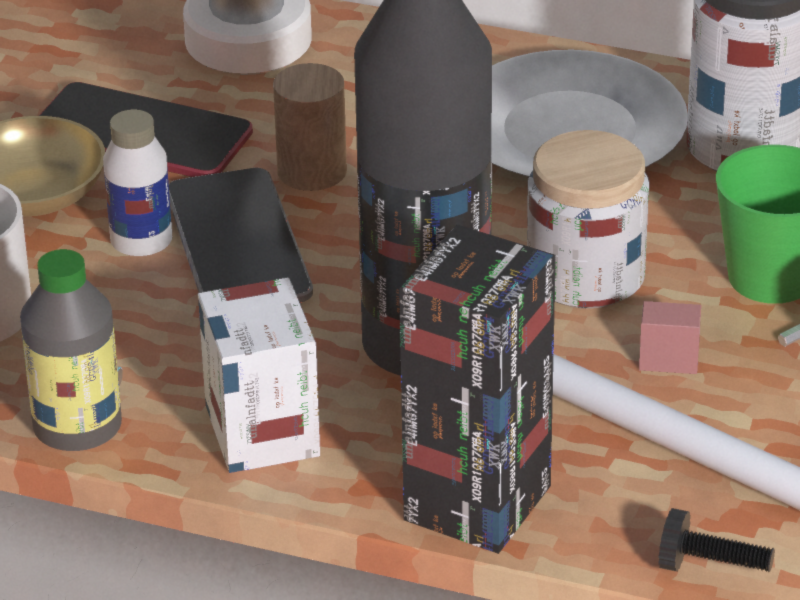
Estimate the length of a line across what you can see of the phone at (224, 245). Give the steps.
Real size ≈ 8.0 cm
Opposite edges: (187, 258), (289, 224)
Apparent size = √((289 - 187)² + (258 - 224)²) = 108 px
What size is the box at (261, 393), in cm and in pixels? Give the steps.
Real size ≈ 11.7 cm
Opposite edges: (254, 284), (266, 465)
Apparent size = √((266 - 254)² + (465 - 284)²) = 181 px
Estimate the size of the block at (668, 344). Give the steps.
Real size ≈ 4.6 cm
Opposite edges: (667, 371), (672, 303)
Apparent size = √((672 - 667)² + (371 - 303)²) = 68 px
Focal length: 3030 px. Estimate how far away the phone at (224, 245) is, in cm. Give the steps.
Depth = focal length · real size / apparent size = 3030 · 8.0 / 108 = 224.4 cm
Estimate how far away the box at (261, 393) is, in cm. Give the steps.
Depth = focal length · real size / apparent size = 3030 · 11.7 / 181 = 195.9 cm
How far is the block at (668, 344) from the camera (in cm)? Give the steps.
Depth = focal length · real size / apparent size = 3030 · 4.6 / 68 = 205.0 cm
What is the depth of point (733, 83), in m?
2.16
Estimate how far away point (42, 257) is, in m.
1.93
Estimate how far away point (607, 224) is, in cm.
204.3
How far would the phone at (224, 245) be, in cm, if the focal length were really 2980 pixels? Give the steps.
Depth = focal length · real size / apparent size = 2980 · 8.0 / 108 = 220.7 cm
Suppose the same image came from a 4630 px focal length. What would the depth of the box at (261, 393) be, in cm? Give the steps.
Depth = focal length · real size / apparent size = 4630 · 11.7 / 181 = 299.3 cm
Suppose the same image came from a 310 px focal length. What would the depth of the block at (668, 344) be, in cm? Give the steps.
Depth = focal length · real size / apparent size = 310 · 4.6 / 68 = 21.0 cm
